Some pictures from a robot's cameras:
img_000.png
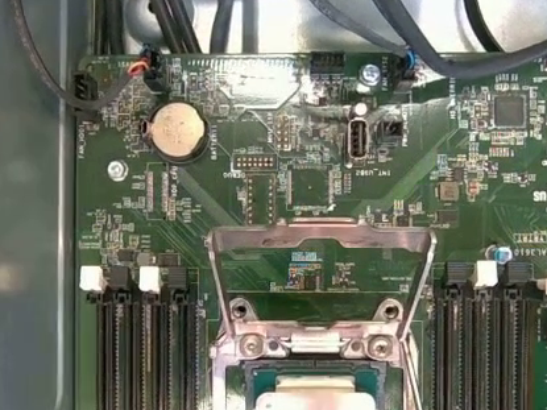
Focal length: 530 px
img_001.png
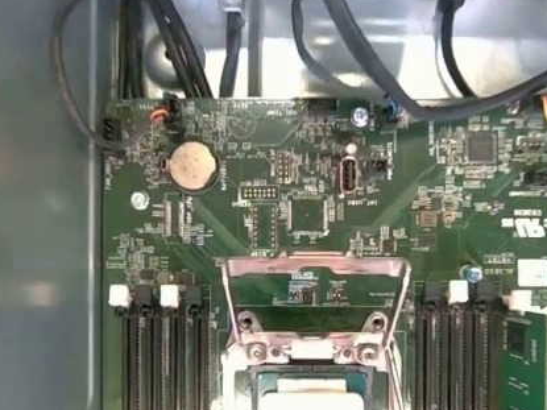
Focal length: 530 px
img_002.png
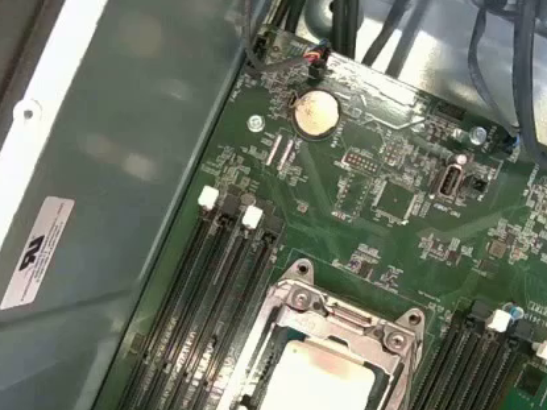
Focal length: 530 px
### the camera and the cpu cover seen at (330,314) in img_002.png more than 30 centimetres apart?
no

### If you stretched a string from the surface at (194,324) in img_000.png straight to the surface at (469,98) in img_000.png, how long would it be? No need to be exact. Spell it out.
thirteen centimetres

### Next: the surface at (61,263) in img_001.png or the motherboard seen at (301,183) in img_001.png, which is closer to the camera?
the surface at (61,263) in img_001.png

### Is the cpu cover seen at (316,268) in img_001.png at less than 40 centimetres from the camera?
yes

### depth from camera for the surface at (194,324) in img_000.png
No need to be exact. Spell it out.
nineteen centimetres

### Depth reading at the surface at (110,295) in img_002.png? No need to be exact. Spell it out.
twenty centimetres

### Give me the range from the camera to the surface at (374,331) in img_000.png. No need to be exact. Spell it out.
nineteen centimetres

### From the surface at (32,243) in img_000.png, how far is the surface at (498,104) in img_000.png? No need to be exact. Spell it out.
seventeen centimetres

